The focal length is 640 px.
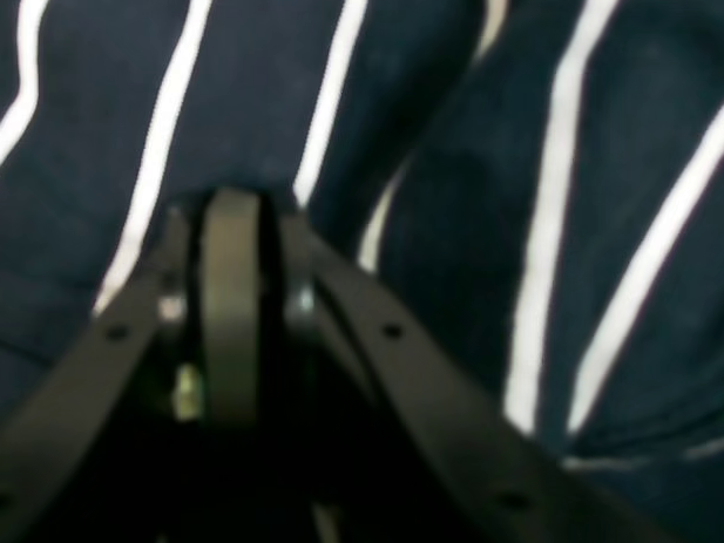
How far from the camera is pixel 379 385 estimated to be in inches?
2.83

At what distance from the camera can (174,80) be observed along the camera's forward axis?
117 mm

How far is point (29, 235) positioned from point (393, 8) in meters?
0.081

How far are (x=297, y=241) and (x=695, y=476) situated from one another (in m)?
0.075

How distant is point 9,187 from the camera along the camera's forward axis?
0.111 metres

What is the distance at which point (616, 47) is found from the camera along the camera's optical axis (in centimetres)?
11.7

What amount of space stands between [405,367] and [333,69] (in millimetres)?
70

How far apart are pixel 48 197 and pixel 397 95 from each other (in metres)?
0.068

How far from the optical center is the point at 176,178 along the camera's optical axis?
116 millimetres

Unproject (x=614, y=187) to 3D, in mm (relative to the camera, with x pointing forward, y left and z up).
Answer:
(115, -41, 14)

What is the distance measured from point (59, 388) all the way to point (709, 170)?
10.9cm

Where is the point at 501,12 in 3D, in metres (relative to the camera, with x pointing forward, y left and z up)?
(0.129, -0.026, 0.050)

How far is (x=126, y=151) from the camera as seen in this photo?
115 millimetres

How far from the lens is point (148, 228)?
11.4 cm

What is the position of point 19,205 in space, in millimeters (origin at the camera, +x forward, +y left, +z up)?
(111, 64, 12)

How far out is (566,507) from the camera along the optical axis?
57 millimetres

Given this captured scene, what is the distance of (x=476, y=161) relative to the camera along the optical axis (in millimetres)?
112

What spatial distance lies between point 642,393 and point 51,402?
90 millimetres
